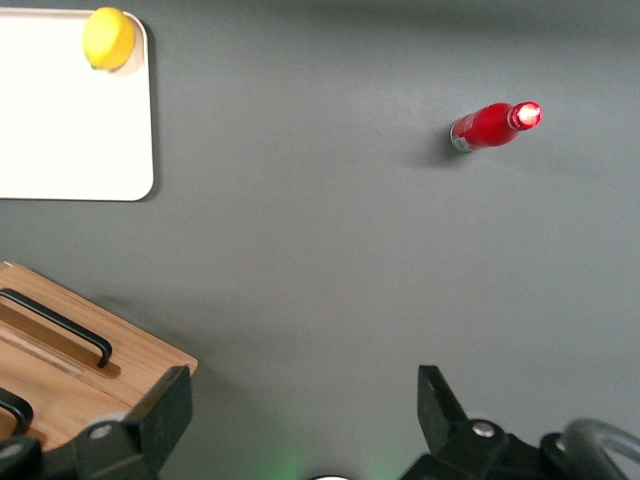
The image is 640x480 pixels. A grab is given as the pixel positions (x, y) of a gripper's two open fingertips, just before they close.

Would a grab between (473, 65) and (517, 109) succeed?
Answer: No

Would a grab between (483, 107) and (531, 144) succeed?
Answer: Yes

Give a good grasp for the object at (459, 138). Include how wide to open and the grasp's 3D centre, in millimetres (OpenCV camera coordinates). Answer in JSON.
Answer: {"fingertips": [[500, 98], [530, 133]], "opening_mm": 52, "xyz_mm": [211, -138, 424]}

